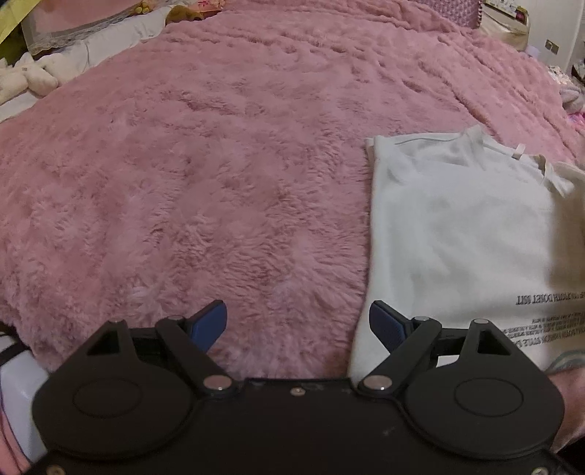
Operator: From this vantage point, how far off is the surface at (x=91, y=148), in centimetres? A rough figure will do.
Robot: Measured from the camera, the surface at (x=91, y=148) is 29 cm away.
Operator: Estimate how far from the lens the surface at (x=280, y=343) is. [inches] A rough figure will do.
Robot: The camera is separated from the surface at (x=280, y=343) by 7 in.
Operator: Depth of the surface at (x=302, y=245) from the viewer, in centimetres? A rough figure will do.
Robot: From the viewpoint of this photo, the surface at (x=302, y=245) is 23 cm away.
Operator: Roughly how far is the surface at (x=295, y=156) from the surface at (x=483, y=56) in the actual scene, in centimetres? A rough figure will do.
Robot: The vector from the surface at (x=295, y=156) to the surface at (x=483, y=56) has a length of 109 cm.
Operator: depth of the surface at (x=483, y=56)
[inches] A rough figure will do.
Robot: From the viewpoint of this photo, the surface at (x=483, y=56) is 28 in away.
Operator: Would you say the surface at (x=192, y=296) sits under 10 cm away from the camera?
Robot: No.
